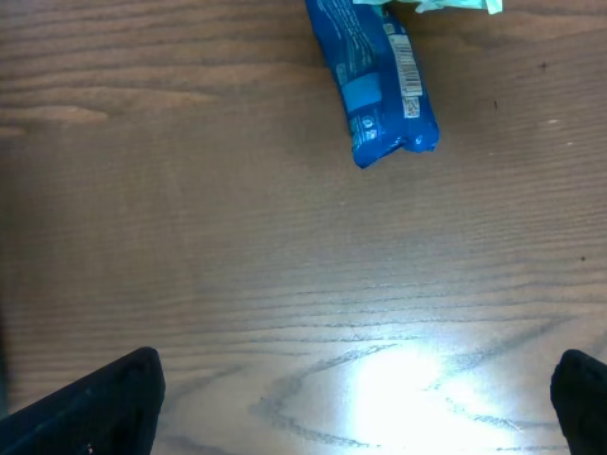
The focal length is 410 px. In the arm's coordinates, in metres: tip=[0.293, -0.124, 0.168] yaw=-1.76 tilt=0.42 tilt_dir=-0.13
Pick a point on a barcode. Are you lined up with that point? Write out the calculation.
Barcode: pixel (400, 44)
Spot straight below the gripper: (360, 269)
Error right in the picture ~ 0.022 m
Error up in the picture ~ 0.134 m
Picture right, in the arm's axes = (cos(yaw), sin(yaw)) = (cos(-1.76), sin(-1.76)) = (-0.188, -0.982)
Picture up, in the arm's axes = (-sin(yaw), cos(yaw)) = (0.982, -0.188)
Move = error right * picture right + error up * picture up = 0.022 * (-0.188, -0.982) + 0.134 * (0.982, -0.188) = (0.127, -0.047) m
Target = tip + move = (0.293, -0.124) + (0.127, -0.047) = (0.420, -0.171) m
Length of the move = sqrt(0.127**2 + (-0.047)**2) = 0.135 m
Lined up (within 0.02 m)? 0.135 >= 0.02, so no
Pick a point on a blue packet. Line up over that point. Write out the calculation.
Blue packet: pixel (361, 36)
Spot straight below the gripper: (360, 269)
Error right in the picture ~ 0.000 m
Error up in the picture ~ 0.138 m
Picture right, in the arm's axes = (cos(yaw), sin(yaw)) = (cos(-1.76), sin(-1.76)) = (-0.188, -0.982)
Picture up, in the arm's axes = (-sin(yaw), cos(yaw)) = (0.982, -0.188)
Move = error right * picture right + error up * picture up = 0.000 * (-0.188, -0.982) + 0.138 * (0.982, -0.188) = (0.136, -0.026) m
Target = tip + move = (0.293, -0.124) + (0.136, -0.026) = (0.429, -0.150) m
Length of the move = sqrt(0.136**2 + (-0.026)**2) = 0.138 m
Already lined up (within 0.02 m)? 0.138 >= 0.02, so no
